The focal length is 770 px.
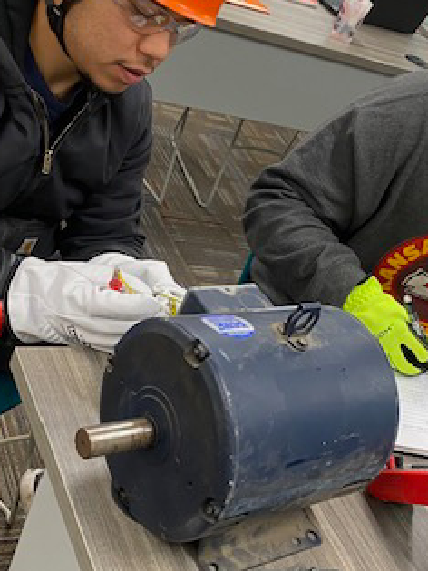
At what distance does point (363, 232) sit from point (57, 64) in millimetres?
648

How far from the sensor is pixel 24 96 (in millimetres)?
1135

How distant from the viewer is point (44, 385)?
2.99 ft

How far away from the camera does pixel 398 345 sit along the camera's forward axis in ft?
3.76

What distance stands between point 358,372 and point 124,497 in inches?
10.5

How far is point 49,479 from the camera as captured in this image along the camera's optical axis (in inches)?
33.7

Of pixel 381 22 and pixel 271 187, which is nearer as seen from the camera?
pixel 271 187

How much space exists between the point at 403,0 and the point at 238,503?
95.7 inches

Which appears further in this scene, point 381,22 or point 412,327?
point 381,22

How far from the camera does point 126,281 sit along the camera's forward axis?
1062 millimetres

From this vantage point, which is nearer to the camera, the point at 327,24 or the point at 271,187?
the point at 271,187

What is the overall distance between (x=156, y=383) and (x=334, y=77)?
197 centimetres

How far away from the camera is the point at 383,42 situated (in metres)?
2.69

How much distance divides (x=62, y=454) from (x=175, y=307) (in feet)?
0.86

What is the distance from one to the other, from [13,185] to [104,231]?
0.81 feet

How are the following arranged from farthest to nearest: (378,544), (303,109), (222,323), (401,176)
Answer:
(303,109) > (401,176) > (378,544) > (222,323)

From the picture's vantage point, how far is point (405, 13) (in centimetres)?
276

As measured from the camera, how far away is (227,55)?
2.32 metres

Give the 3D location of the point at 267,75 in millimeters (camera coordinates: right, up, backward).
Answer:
(168, 647, -2415)

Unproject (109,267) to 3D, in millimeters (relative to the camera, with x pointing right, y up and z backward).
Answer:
(-149, 25, -1127)

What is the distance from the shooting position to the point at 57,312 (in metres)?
1.06

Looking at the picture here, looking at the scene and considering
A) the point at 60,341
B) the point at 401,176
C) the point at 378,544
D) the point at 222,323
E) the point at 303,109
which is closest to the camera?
the point at 222,323

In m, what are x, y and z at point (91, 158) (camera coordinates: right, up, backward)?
(-0.20, 0.21, -1.30)
